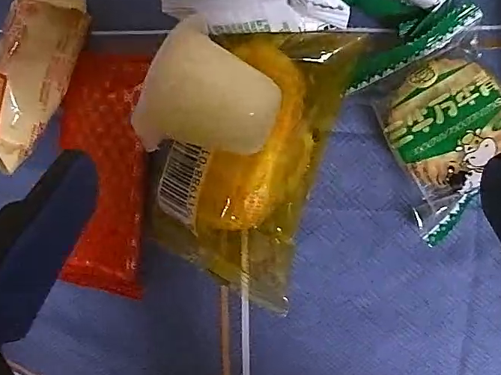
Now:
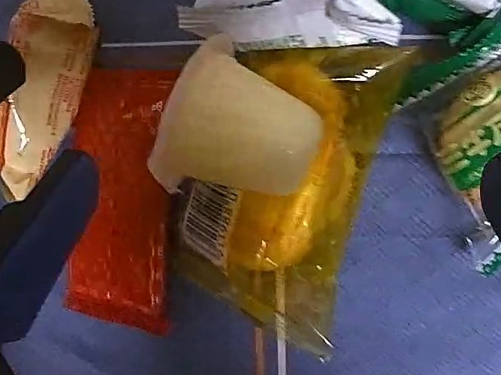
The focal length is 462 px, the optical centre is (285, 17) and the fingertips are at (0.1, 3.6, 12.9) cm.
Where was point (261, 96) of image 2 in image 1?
[230, 70]
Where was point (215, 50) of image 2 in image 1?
[191, 29]
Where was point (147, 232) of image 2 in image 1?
[125, 201]
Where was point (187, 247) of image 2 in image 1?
[161, 212]
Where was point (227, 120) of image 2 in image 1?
[198, 86]
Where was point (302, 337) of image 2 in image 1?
[263, 296]
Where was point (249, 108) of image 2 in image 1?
[220, 81]
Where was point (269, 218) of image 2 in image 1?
[234, 176]
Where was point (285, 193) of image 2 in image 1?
[249, 153]
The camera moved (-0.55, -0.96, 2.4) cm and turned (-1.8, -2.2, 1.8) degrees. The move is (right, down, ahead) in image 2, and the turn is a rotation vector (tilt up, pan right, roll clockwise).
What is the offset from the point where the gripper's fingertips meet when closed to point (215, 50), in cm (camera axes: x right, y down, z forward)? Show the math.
In image 1: (191, 29)
Lens distortion: small
Without the rotation = (191, 29) rotated by (1.8, 2.2, -1.8) degrees = (210, 17)
Disparity in y = 17 - 50 = -33 px
Pixels from centre = 17 - 17 = 0 px
Depth = (focal length · move down - pixels from centre · move ahead) / disparity = (462 · (-0.96) - 0 · 2.4) / (-33) = (-443.52 - 0) / (-33) = -443.52 / (-33) = 13.4 cm
Right of the camera = (x - centre x) · depth / focal length = (215 - 285) · 13.4 / 462 = -2.0 cm
Down from the camera = (y - centre y) · depth / focal length = (50 - 17) · 13.4 / 462 = 1.0 cm
Offset = (right, down, depth) - fingertips = (-2.0, 1.0, 13.4) - (0.1, 3.6, 12.9) = (-2.1, -2.6, 0.5) cm
Is that point where the fingertips would close? no
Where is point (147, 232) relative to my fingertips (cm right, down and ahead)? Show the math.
In image 1: (125, 201)
Lens distortion: too large to triangulate
Estimated depth ≈ 17.3 cm
Right of the camera ≈ -5.8 cm
Down from the camera ≈ 9.1 cm
Offset = (right, down, depth) - fingertips = (-5.8, 9.1, 17.3) - (0.1, 3.6, 12.9) = (-5.9, 5.5, 4.4) cm
Is that point where the fingertips would close? no
